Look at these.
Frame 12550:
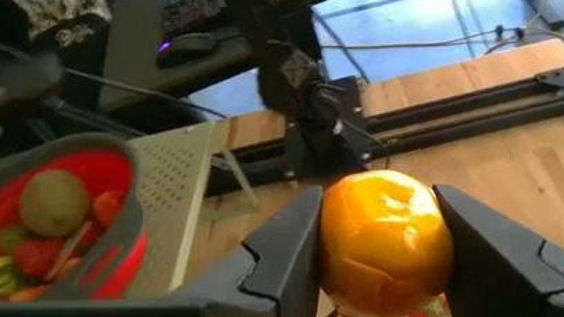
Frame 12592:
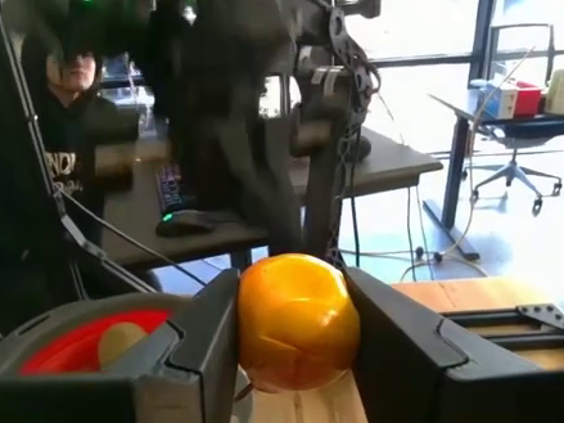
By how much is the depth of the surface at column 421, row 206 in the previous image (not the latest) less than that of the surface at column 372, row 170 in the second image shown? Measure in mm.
874 millimeters
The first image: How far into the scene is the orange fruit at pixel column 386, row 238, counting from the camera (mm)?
83 millimeters
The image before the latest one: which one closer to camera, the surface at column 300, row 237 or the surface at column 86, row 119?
the surface at column 300, row 237
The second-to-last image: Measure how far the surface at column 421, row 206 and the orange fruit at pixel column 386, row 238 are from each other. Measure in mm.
11 millimeters
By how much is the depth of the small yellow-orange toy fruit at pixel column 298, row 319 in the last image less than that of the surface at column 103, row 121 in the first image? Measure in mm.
538 millimeters
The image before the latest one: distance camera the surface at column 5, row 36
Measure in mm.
1272 millimeters
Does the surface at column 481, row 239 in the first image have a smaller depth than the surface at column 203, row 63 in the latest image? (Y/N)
Y
